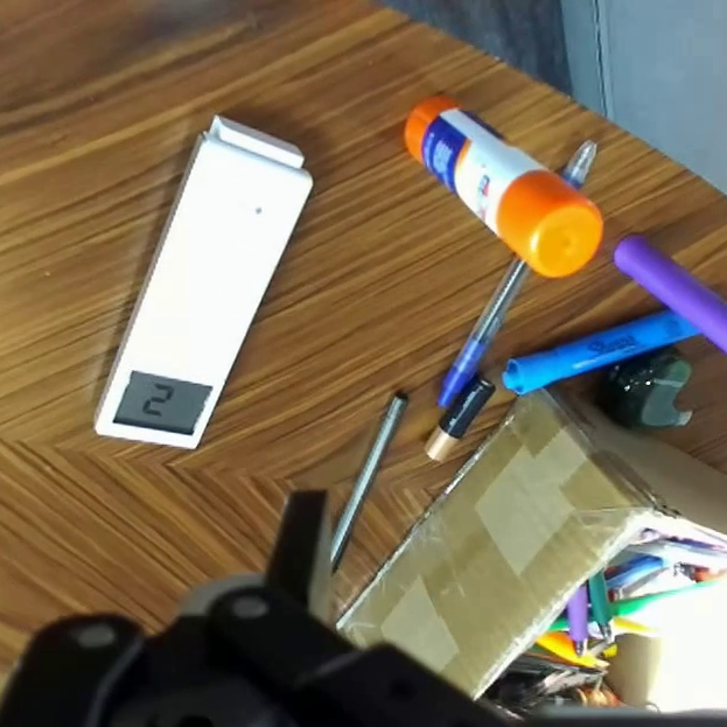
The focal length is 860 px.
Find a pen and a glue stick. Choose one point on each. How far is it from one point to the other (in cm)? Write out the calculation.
Pen: at (460, 363), depth ≈ 41.9 cm
Glue stick: at (532, 208), depth ≈ 27.2 cm
Gap in the image plane ≈ 4.1 cm
Depth gap = 41.9 - 27.2 = 14.7 cm
Distance = √(gap in the image plane² + depth gap²) = √(4.1² + 14.7²) = 15.3 cm
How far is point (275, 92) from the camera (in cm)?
31.3
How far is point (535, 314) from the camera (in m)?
0.427
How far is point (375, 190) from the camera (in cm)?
35.3
